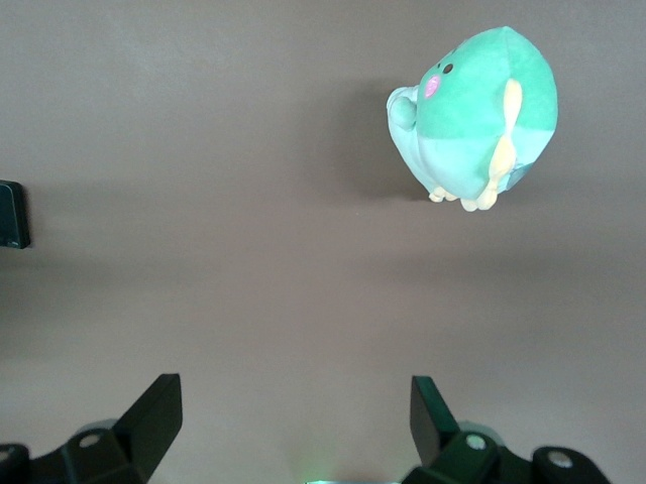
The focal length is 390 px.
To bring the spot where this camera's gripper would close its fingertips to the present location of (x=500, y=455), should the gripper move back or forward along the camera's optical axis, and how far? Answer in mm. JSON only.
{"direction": "back", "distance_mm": 64}

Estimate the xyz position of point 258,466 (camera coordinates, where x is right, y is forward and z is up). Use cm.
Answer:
(-10.7, 62.4, -35.9)

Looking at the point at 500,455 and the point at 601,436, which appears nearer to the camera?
the point at 500,455

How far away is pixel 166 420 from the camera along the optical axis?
0.447ft

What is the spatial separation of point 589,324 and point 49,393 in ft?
2.581

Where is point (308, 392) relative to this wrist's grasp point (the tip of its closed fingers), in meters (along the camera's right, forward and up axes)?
(-0.014, 0.408, -0.160)

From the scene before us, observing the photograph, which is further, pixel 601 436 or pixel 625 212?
pixel 601 436

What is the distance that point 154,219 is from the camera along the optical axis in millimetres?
490

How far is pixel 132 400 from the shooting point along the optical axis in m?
0.587

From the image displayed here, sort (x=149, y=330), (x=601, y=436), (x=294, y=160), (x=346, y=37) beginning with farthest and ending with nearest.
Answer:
1. (x=601, y=436)
2. (x=149, y=330)
3. (x=294, y=160)
4. (x=346, y=37)

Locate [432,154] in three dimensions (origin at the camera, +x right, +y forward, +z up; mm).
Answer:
(86, 312, 71)

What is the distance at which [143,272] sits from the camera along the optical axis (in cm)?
51.5

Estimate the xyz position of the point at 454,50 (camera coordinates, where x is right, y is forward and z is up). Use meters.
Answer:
(0.098, 0.294, 0.146)

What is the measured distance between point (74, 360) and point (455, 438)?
0.619 metres

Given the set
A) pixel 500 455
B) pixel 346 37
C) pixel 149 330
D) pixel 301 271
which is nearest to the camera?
pixel 500 455

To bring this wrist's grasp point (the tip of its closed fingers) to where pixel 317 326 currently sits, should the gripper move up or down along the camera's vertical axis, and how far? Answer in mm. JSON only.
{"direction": "down", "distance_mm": 53}

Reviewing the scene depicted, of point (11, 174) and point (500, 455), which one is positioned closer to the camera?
point (500, 455)

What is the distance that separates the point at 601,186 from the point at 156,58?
0.534m

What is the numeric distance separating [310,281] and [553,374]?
14.68 inches

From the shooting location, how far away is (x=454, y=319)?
20.68 inches

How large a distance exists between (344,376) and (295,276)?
17.0cm

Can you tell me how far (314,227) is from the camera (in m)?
0.488

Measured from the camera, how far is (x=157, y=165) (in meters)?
0.467

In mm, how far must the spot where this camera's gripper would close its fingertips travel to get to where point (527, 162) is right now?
235

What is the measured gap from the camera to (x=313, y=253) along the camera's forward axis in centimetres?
49.9

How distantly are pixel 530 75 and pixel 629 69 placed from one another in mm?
251

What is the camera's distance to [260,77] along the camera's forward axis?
43.2 cm
